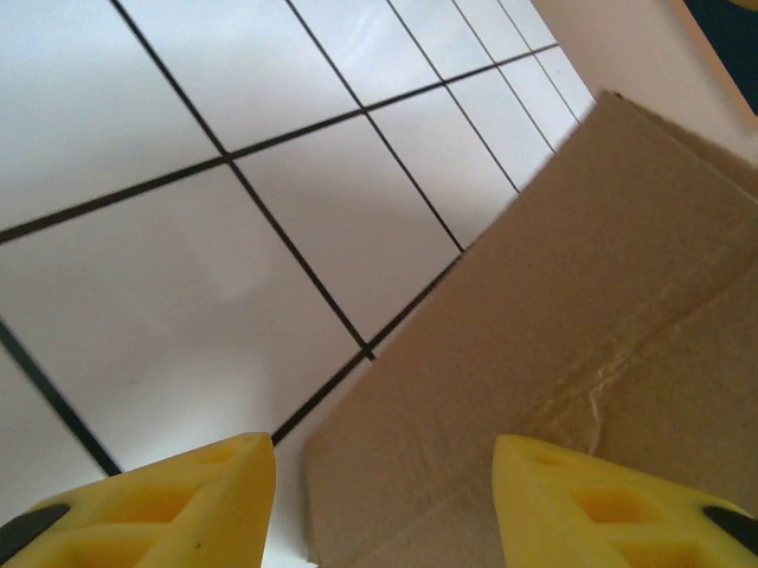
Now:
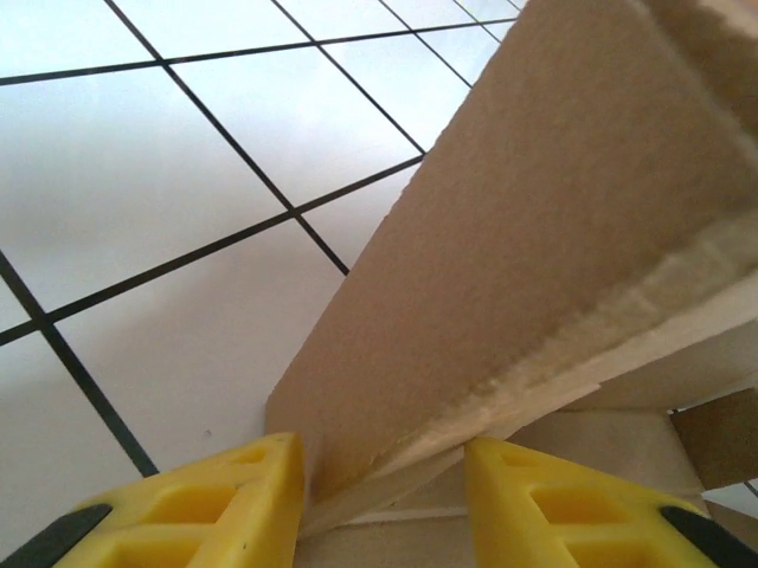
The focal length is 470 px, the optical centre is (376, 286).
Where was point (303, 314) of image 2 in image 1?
[232, 267]
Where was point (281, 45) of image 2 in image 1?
out of view
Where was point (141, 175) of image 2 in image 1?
[57, 95]
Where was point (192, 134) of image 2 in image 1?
[117, 52]
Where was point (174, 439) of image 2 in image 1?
[98, 387]
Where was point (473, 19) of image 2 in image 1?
out of view
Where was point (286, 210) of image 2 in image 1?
[218, 154]
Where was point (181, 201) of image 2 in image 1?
[105, 132]
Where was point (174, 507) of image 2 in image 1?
on the gripper
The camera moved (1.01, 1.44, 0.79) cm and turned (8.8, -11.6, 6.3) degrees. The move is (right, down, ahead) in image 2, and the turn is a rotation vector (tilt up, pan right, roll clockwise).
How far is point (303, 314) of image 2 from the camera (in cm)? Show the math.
In image 1: (232, 267)
Lens distortion: small
With the camera's turn undone = (232, 267) rotated by (-8.8, 11.6, -6.3) degrees = (333, 349)
Disparity in y = 349 - 314 = 35 px
Pixels from centre = 349 - 286 = 63 px
Depth = (focal length · move down - pixels from centre · move ahead) / disparity = (470 · 1.44 - 63 · 0.79) / 35 = (676.8 - 49.77) / 35 = 627.03 / 35 = 17.9 cm
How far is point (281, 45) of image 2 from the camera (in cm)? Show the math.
In image 1: out of view, so can't triangulate
Estimated depth ≈ 26.7 cm
